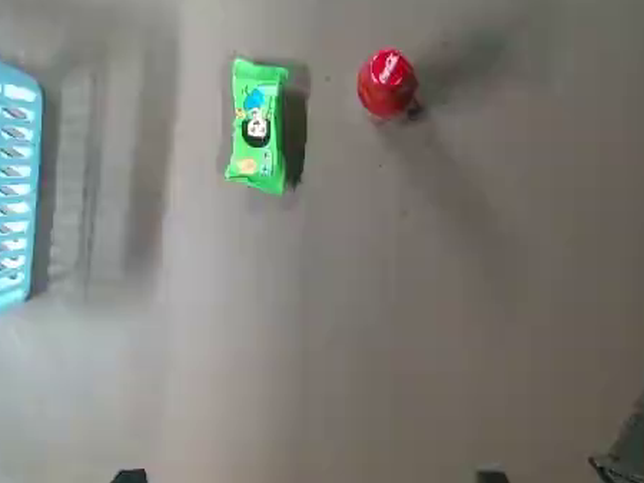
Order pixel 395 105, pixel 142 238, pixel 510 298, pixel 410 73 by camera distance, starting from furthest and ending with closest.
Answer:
pixel 142 238, pixel 510 298, pixel 395 105, pixel 410 73

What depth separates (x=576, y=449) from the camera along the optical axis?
59.2 centimetres

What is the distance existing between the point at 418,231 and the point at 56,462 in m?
0.514

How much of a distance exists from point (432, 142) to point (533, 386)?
286 millimetres

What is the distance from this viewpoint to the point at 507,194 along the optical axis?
57.1cm

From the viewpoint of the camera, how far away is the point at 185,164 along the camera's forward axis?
0.606 meters

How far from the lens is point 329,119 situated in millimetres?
583

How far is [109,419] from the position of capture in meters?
0.651

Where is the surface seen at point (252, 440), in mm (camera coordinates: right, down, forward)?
(-81, 232, 634)

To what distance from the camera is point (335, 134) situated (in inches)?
23.00

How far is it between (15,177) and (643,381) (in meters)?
0.689

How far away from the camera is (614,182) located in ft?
1.828

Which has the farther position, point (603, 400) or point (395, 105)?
point (603, 400)

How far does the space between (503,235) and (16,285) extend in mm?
522

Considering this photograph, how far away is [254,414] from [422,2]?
1.562 feet

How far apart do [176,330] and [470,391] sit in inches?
13.24

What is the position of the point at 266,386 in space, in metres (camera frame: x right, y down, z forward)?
(-0.062, 0.165, 0.625)

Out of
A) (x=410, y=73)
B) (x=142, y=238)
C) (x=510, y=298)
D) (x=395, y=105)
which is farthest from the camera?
(x=142, y=238)

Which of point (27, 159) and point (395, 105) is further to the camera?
point (27, 159)

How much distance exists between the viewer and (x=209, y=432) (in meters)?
0.639

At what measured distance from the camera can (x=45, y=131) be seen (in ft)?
2.029

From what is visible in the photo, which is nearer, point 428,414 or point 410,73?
point 410,73

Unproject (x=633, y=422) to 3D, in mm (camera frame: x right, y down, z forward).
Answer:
(344, 199, 580)
